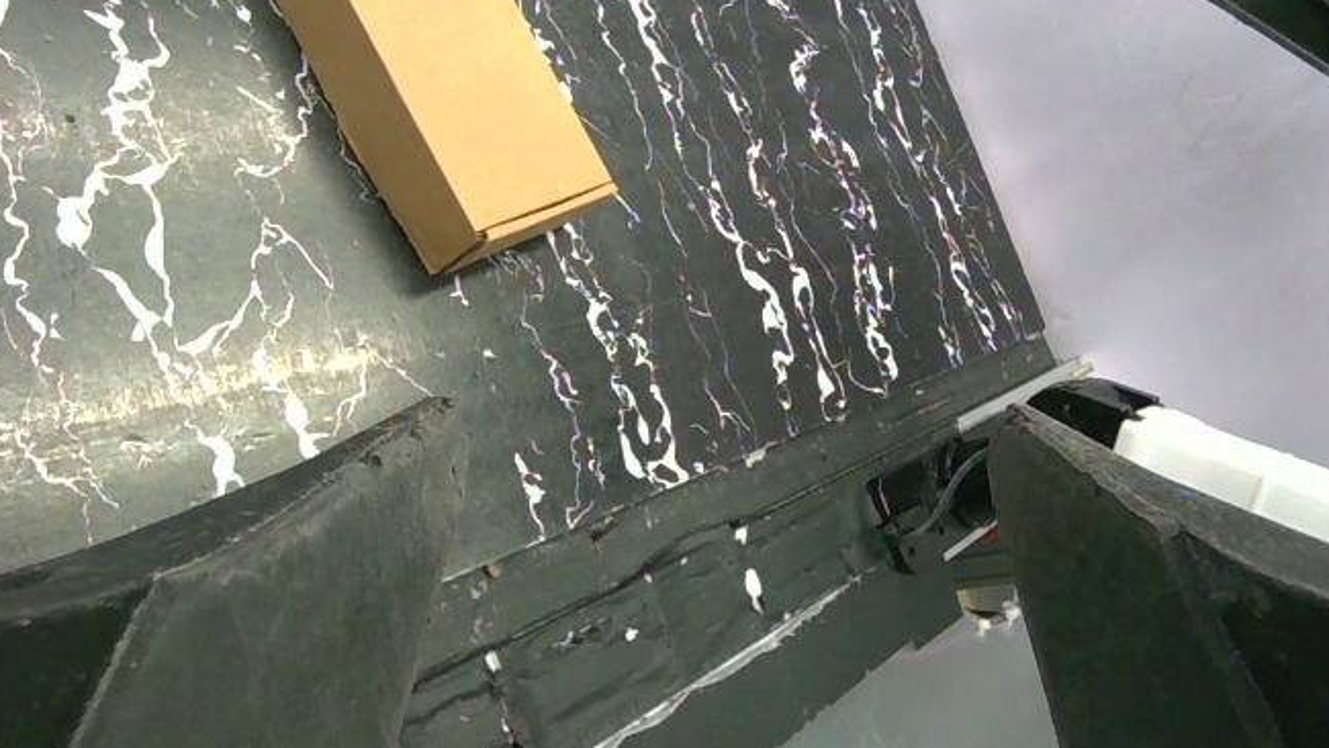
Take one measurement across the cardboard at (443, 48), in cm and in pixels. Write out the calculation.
Actual span ≈ 10.5 cm
Edge pixels: (334, 108), (517, 9)
Apparent span = √((517 − 334)² + (108 − 9)²) = 208 px
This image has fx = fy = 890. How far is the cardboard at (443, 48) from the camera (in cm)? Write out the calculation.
Distance from the camera = focal length × actual span / apparent span = 890 × 10.5 / 208 = 44.9 cm
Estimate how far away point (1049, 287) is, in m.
0.898
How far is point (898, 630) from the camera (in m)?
0.586
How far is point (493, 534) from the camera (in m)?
0.420
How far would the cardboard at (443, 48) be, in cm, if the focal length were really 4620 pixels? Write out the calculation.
Distance from the camera = focal length × actual span / apparent span = 4620 × 10.5 / 208 = 233.2 cm
